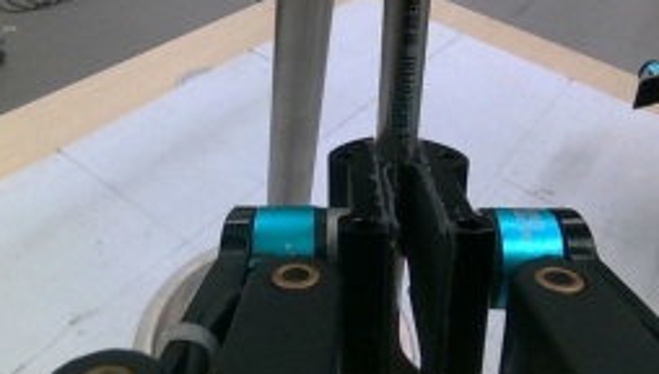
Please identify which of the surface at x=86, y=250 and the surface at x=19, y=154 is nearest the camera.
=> The surface at x=86, y=250
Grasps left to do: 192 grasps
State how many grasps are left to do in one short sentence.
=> There are 192 grasps left to do.
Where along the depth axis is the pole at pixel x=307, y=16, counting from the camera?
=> 6.5 in
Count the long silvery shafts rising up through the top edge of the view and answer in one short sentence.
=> There are two long silvery shafts.
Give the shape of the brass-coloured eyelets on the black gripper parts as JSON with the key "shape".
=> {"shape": "round"}
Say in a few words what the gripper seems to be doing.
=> gripping a metal rod
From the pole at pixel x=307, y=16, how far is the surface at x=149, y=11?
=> 73.5 in
